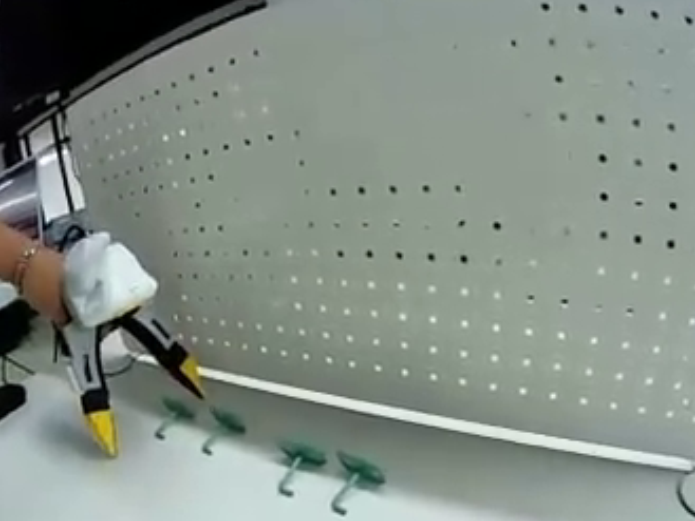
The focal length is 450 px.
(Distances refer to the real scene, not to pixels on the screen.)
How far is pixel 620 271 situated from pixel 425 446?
211mm

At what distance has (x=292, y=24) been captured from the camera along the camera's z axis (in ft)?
1.080

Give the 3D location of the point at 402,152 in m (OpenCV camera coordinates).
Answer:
(0.042, -0.081, 0.326)

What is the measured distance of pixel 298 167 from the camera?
1.209ft

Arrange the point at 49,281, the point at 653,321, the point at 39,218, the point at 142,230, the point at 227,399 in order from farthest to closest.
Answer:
the point at 39,218, the point at 142,230, the point at 227,399, the point at 49,281, the point at 653,321

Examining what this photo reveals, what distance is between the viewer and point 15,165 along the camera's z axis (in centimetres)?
73.4

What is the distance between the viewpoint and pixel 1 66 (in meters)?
0.567

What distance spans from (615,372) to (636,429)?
0.184ft

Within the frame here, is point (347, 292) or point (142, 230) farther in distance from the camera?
point (142, 230)

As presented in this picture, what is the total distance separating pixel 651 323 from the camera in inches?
10.55

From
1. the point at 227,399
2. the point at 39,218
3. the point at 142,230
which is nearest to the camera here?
the point at 227,399

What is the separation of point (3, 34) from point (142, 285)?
645 mm

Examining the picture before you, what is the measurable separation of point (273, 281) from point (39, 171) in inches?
24.22

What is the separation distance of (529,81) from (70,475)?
50.1 cm

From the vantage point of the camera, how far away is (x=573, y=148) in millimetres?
268

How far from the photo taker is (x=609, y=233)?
0.271 m

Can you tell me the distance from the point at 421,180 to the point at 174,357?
300 millimetres

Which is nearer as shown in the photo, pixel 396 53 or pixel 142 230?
pixel 396 53

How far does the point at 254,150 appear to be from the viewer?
1.255 ft

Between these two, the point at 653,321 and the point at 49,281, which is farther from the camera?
the point at 49,281

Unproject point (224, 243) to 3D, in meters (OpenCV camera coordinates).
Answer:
(-0.119, -0.019, 0.431)

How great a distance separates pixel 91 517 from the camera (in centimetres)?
27.1

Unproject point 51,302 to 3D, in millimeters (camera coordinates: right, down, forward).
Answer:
(-278, 29, 357)
